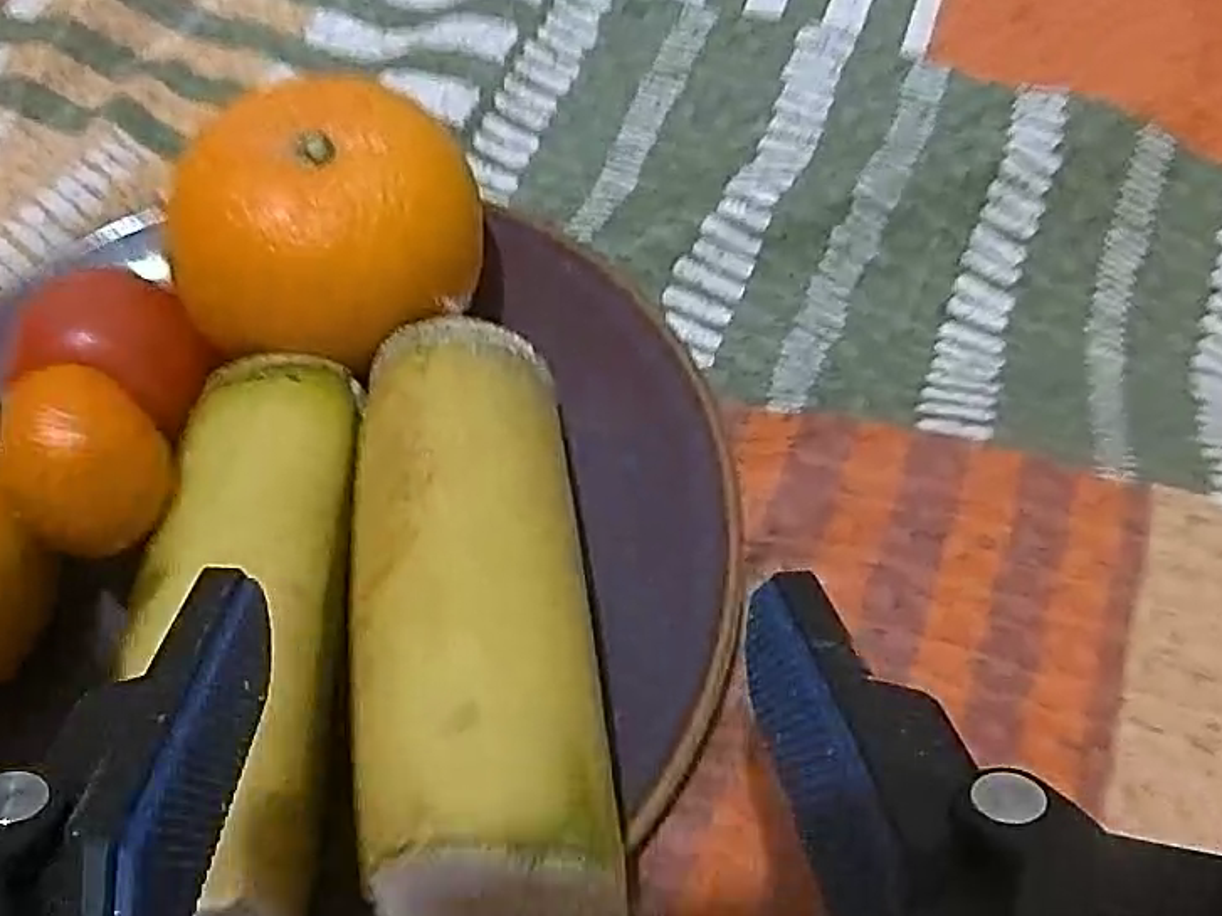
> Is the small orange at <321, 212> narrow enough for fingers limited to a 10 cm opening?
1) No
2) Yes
2
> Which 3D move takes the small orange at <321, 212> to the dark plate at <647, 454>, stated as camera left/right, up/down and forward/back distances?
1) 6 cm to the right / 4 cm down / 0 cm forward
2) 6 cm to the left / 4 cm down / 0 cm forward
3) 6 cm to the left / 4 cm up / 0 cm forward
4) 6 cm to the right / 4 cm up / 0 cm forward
1
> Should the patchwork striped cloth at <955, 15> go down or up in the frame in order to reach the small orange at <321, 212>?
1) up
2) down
2
